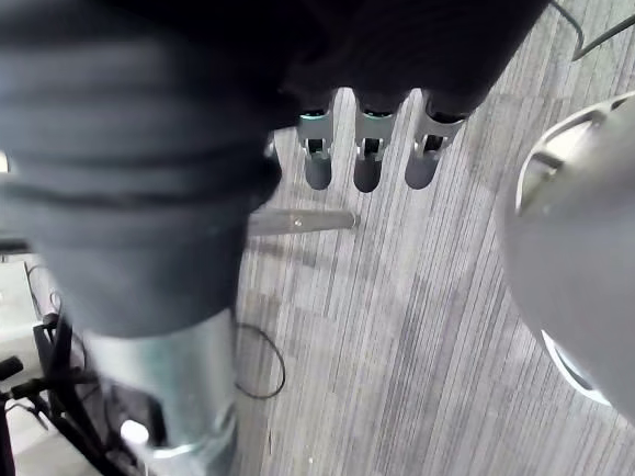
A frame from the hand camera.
Operator: What's farther from the viewpoint: the surface at (x=253, y=172) or the surface at (x=268, y=338)?
A. the surface at (x=253, y=172)
B. the surface at (x=268, y=338)
Robot: B.
Operator: If you measured from the camera, would the surface at (x=496, y=93) or the surface at (x=317, y=248) be closer?
A. the surface at (x=496, y=93)
B. the surface at (x=317, y=248)
Robot: A.
Operator: Is the surface at (x=455, y=445) nearer to the point the photo was taken from than the surface at (x=80, y=395)?
A. No
B. Yes
Robot: B.
